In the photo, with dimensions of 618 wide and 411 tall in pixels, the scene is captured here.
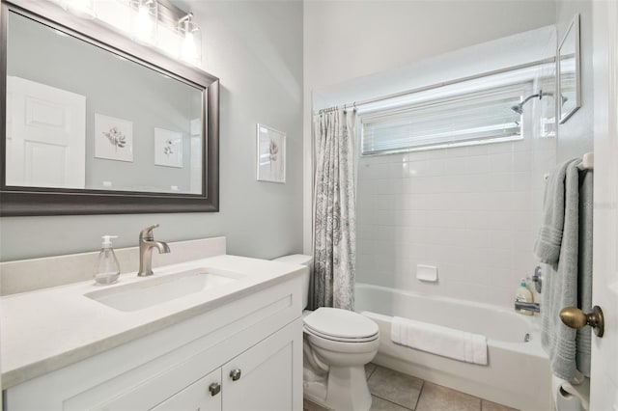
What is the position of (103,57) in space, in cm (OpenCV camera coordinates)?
(-82, -59, 105)

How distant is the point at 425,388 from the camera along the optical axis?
169 centimetres

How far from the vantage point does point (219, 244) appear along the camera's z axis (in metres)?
1.47

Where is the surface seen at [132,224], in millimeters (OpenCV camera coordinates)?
(-755, 81, 1127)

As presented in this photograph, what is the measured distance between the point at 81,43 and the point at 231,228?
3.40 ft

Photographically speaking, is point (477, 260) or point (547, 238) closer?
point (547, 238)

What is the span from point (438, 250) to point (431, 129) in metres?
1.10

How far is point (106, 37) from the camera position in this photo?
1041 mm

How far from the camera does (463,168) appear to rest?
2283 millimetres

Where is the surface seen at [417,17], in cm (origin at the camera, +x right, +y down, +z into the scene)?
(73, -126, 177)

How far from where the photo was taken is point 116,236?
0.99 meters

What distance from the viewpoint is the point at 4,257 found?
82cm

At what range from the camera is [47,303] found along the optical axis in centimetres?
74

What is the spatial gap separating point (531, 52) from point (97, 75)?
240 cm

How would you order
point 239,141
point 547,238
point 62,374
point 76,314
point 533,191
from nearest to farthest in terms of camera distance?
point 62,374, point 76,314, point 547,238, point 239,141, point 533,191

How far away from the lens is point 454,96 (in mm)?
2299

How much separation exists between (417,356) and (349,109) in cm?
184

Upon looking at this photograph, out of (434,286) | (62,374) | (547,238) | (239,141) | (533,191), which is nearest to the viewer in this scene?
(62,374)

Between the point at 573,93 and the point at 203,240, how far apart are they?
1.84m

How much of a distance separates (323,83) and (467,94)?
124 centimetres

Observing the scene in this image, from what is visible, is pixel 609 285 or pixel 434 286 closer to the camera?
pixel 609 285

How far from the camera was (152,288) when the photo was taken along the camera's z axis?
1.02m

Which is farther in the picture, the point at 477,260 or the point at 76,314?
the point at 477,260
